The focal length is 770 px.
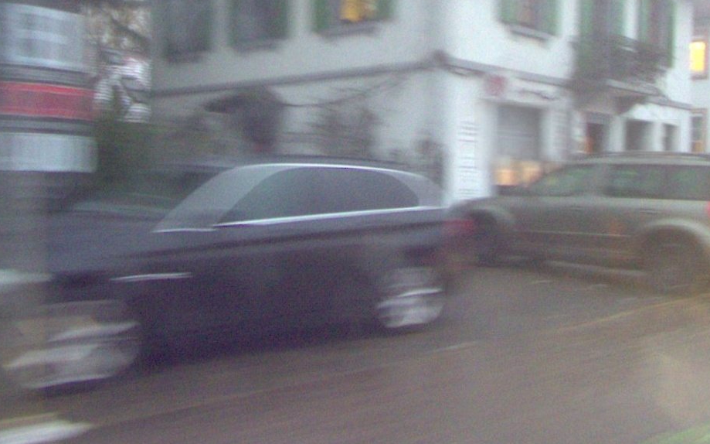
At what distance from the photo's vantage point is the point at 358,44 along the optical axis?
14.9 metres

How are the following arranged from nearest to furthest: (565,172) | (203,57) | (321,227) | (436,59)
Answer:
(321,227) → (565,172) → (436,59) → (203,57)

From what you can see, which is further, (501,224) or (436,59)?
(436,59)

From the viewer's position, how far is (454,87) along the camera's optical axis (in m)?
13.5

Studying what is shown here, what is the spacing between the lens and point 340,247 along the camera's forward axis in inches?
230

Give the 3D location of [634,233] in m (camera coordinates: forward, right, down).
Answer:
(9.71, 3.39, 0.13)

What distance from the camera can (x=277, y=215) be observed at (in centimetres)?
559

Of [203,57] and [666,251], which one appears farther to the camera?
[203,57]

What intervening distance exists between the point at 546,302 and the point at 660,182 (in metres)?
2.52

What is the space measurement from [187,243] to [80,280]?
73cm

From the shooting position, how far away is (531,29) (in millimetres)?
15077

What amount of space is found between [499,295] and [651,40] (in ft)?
35.0

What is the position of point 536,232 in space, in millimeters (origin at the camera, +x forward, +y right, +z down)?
(10568, 2416, 121)

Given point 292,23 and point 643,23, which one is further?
point 643,23

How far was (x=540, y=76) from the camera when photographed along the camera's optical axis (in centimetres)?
1539

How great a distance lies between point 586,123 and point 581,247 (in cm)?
749

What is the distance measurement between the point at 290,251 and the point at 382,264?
870 millimetres

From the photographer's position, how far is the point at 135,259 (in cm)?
468

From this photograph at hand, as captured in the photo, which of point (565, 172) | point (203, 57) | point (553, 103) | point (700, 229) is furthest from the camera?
point (203, 57)

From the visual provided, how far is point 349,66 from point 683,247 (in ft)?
25.2

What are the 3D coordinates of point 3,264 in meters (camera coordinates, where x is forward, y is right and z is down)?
(4.29, -2.03, 0.24)

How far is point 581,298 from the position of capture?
856cm

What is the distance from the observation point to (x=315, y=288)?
18.6ft
